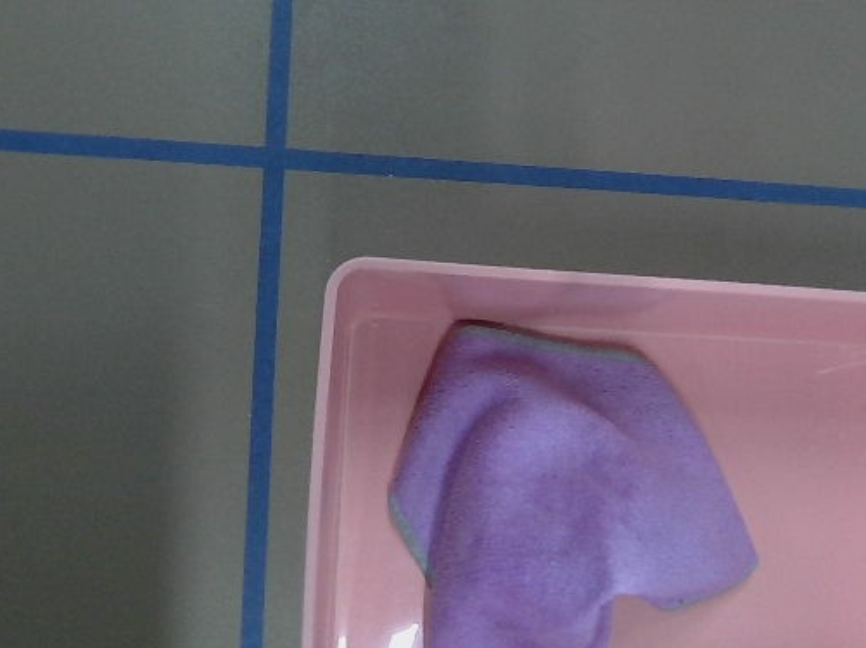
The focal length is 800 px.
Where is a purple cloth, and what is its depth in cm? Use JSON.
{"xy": [559, 536], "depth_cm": 34.4}
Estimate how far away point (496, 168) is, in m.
0.397
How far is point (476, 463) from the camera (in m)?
0.354
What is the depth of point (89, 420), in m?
0.363
